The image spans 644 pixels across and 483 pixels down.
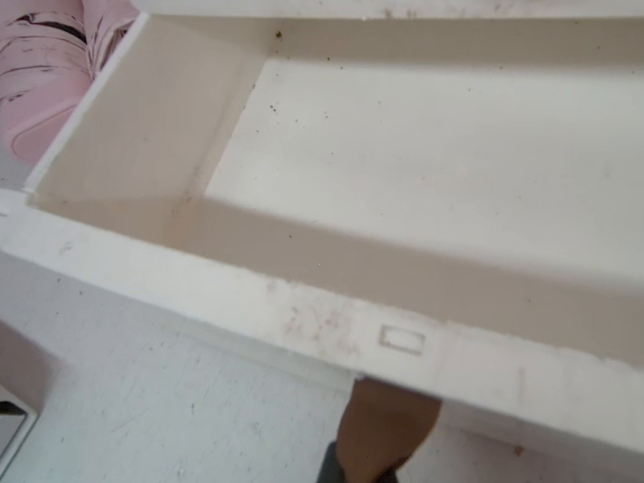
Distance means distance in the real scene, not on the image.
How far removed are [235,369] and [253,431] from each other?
0.94 inches

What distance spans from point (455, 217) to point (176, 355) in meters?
0.130

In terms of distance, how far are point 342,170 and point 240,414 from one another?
10.3 centimetres

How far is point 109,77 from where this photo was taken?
152 millimetres

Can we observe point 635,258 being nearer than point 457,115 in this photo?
Yes

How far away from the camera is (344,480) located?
0.263 feet

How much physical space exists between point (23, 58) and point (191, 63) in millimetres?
129

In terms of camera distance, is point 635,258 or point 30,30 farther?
point 30,30

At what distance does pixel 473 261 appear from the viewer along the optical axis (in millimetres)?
154

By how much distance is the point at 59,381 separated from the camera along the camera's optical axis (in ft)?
0.640

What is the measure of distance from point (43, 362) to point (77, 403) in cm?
2.9

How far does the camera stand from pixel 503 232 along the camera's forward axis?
0.507ft

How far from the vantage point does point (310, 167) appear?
7.44 inches

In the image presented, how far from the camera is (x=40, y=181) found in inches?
5.49

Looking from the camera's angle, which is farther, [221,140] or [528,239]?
[221,140]

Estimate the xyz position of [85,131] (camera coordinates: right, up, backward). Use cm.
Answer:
(-8.1, 3.6, -15.0)

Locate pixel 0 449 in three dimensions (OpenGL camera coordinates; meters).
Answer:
(-0.129, -0.079, -0.182)

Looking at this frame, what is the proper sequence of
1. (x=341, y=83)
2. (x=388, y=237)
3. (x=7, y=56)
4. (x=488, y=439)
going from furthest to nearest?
(x=7, y=56)
(x=341, y=83)
(x=388, y=237)
(x=488, y=439)

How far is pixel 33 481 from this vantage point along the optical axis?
180 mm

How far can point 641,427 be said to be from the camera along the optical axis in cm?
7.0

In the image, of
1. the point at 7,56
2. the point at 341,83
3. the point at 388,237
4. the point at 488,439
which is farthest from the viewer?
the point at 7,56

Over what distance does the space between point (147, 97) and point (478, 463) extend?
0.571 feet

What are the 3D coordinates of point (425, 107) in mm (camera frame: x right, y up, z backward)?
(48, 57, -183)
